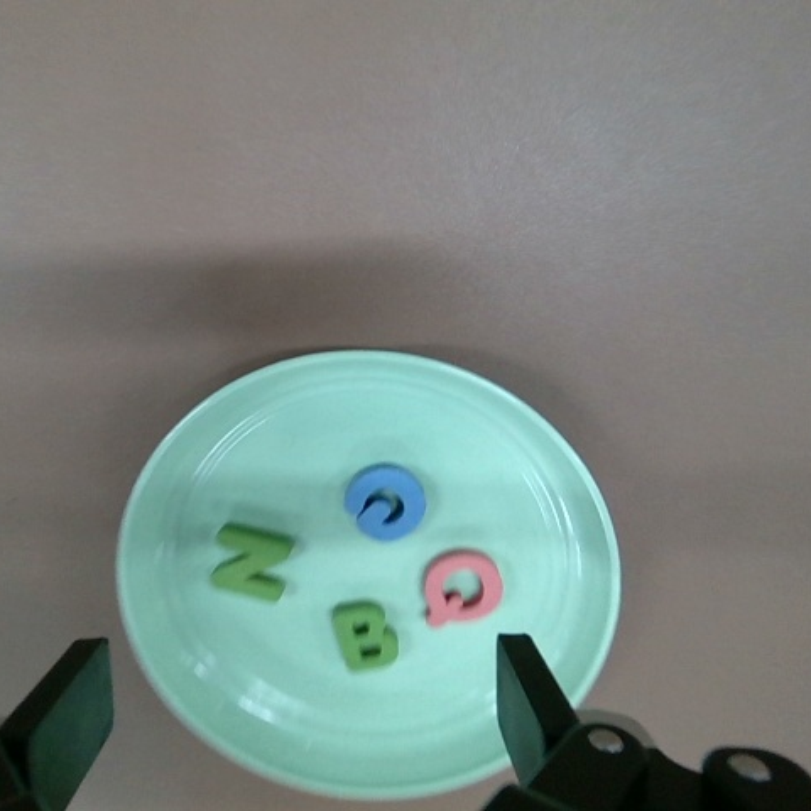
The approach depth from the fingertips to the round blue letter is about 4 inches.
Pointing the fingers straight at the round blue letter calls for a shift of 1 inch to the right and 0 inches up.
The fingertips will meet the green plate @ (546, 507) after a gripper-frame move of 4 inches to the right, 0 inches up and 4 inches forward.
